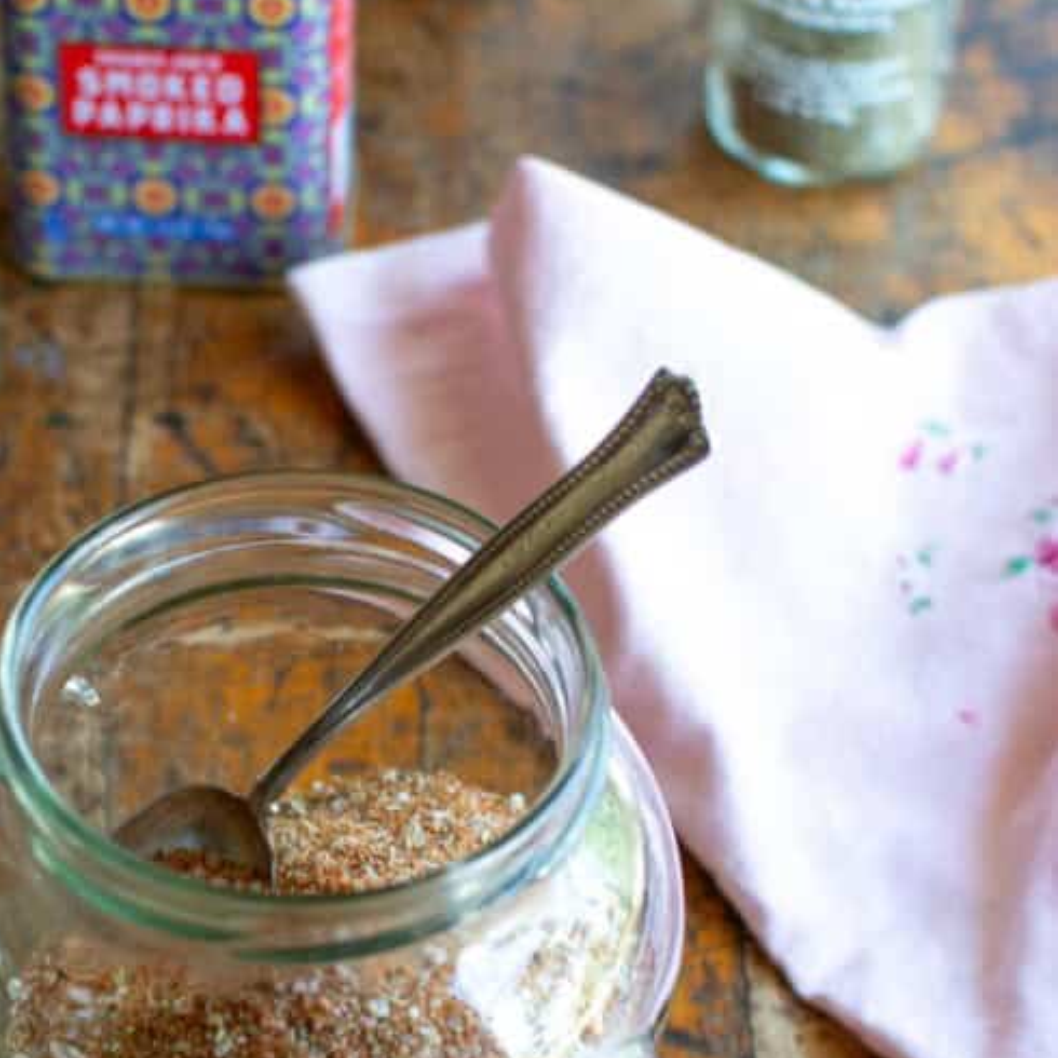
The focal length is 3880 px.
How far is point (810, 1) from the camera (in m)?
0.720
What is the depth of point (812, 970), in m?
0.592
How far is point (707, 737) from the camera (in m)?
0.616
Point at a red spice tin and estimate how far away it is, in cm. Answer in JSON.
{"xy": [178, 37], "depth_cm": 68.0}
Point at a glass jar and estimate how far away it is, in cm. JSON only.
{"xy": [296, 1018], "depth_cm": 50.2}
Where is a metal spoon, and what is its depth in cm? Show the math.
Pixel: (443, 618)
Edge pixels: (152, 858), (696, 402)
Apparent span = √((696 - 152)² + (858 - 402)²) = 710 px
Actual span ≈ 9.6 cm
Depth = focal length × actual span / apparent span = 3880 × 9.6 / 710 = 52.5 cm
